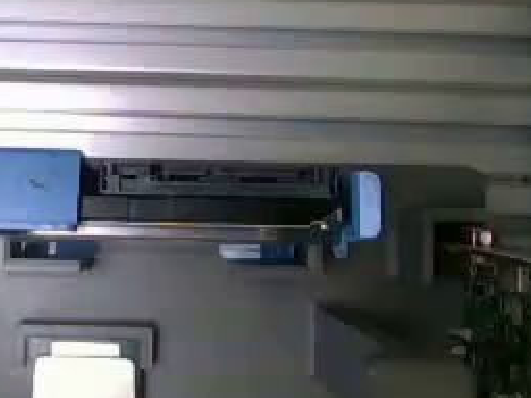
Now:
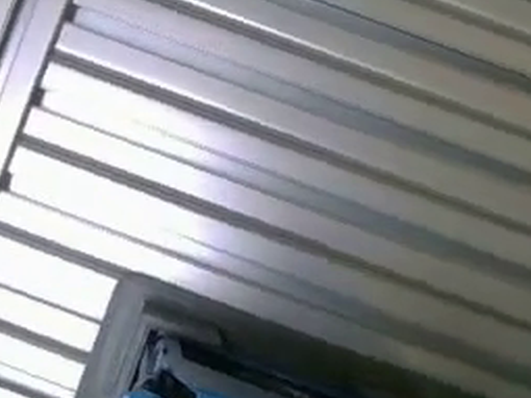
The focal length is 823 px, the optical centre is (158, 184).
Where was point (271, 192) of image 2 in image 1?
[106, 42]
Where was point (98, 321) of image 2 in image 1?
out of view
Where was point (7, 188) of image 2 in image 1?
out of view
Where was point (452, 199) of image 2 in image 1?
out of view
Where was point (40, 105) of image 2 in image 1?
out of view
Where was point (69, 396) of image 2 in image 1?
out of view
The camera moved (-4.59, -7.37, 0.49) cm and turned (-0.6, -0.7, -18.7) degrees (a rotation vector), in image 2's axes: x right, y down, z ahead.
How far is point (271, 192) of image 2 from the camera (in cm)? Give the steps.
In image 1: (106, 42)
Lens distortion: small
Corrected for the turn = (106, 42) rotated by (0.6, 0.7, 18.7) degrees = (166, 26)
Disparity in y = 26 − 192 = -166 px
Pixels from centre = 26 − 184 = -158 px
Depth = (focal length × move down − pixels from centre × move ahead) ÷ disparity = (823 × (-7.37) − (-158) × 0.49) ÷ (-166) = (-6065.51 − (-77.42)) ÷ (-166) = -5988.09 ÷ (-166) = 36.1 cm
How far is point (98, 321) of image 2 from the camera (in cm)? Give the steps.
In image 1: out of view, so can't triangulate
Depth ≈ 35.6 cm
